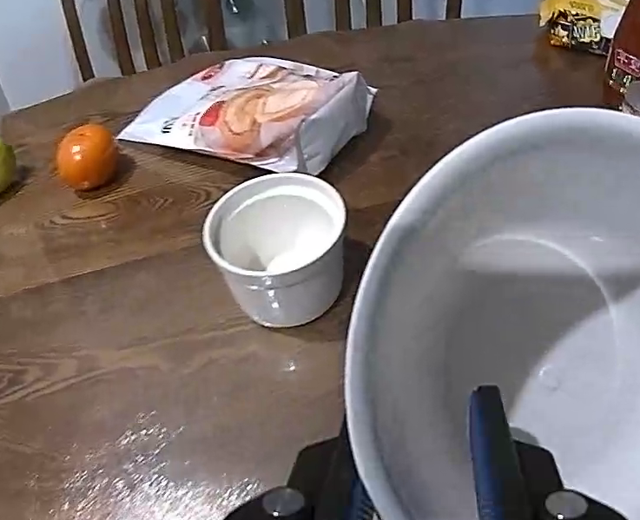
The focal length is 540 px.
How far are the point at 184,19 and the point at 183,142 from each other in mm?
1043

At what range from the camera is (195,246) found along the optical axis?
15.69 inches

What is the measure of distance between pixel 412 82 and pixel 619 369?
17.81 inches

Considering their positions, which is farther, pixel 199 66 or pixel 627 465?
pixel 199 66

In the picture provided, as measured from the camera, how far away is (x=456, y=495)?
11.7cm

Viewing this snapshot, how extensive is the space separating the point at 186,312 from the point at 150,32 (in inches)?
40.28

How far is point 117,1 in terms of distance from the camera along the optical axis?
42.69 inches

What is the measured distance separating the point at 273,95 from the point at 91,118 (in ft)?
0.860

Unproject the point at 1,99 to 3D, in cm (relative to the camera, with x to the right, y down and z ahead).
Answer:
(-99.0, -46.9, 135.2)

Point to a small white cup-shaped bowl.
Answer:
(276, 261)

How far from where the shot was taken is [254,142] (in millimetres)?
410

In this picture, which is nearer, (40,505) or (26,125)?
(40,505)

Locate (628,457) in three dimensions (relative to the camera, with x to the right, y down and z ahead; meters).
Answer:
(0.084, 0.056, 0.123)

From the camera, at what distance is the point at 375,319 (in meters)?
0.096

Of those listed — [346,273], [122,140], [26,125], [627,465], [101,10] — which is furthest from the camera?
[101,10]

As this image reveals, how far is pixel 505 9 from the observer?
57.16 inches

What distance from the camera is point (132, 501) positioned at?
27.0 cm

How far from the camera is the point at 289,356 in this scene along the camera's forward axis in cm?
32.4
